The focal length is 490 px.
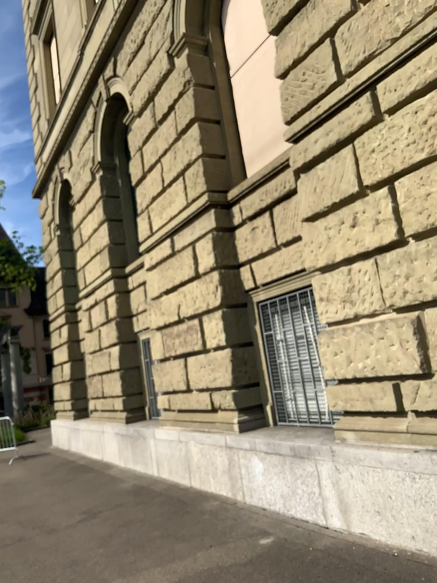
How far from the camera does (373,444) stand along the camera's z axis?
3.98 meters

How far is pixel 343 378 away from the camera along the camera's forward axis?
4.27 meters

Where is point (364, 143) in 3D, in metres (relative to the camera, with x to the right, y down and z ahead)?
(1.21, -1.17, 4.05)

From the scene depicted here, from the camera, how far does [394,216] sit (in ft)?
12.5

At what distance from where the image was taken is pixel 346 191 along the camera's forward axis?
4227mm

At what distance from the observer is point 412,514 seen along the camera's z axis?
3.47 metres

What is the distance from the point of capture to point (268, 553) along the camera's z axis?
3979 millimetres

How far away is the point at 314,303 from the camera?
4.64m

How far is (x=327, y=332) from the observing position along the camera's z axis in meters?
4.49

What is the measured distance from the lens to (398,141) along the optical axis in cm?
374

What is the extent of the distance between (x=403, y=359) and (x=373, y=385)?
1.27ft

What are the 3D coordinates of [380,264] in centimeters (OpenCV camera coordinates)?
(131, -17, 395)

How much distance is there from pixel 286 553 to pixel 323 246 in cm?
259

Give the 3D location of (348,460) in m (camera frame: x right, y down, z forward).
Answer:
(1.11, 1.48, 4.16)
